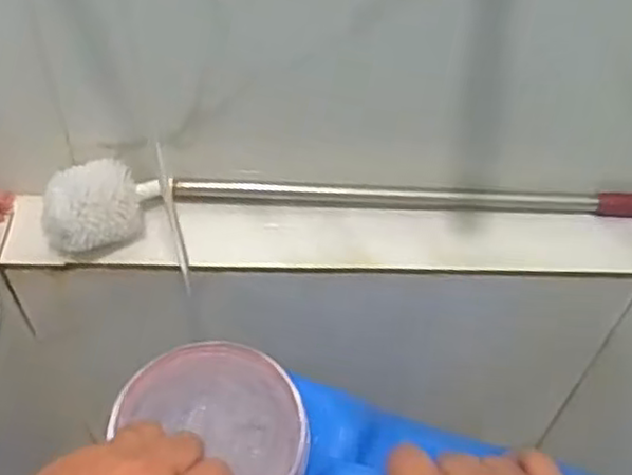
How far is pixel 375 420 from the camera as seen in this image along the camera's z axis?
0.52 m

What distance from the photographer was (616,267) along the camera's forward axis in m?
0.69

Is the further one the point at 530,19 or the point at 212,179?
the point at 212,179

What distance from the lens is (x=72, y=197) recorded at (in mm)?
615

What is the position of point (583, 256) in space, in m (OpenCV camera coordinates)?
(0.252, 0.018, 0.701)

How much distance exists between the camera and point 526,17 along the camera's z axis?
0.59 metres

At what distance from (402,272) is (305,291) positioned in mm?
90

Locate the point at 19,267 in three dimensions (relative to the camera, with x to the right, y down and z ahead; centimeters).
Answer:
(-26.4, 2.6, 66.4)

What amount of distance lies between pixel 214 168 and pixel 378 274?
0.18m

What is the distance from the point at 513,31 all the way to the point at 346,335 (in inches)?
11.64

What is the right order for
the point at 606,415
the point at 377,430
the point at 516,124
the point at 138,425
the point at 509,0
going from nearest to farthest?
the point at 138,425
the point at 377,430
the point at 509,0
the point at 516,124
the point at 606,415

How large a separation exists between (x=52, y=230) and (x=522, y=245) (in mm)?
426

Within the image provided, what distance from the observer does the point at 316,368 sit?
682mm

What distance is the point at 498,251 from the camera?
706 mm

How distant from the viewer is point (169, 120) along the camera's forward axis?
0.65 meters

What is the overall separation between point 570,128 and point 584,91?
35 millimetres

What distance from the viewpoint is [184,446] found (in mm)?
403

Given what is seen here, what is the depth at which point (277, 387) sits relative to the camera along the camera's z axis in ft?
1.51

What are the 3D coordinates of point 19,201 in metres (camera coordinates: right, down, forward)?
(-0.279, -0.034, 0.706)

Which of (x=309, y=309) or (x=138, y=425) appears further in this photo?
(x=309, y=309)

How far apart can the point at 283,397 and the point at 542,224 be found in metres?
0.37

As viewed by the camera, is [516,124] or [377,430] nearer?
[377,430]

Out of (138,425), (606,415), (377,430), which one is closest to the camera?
(138,425)
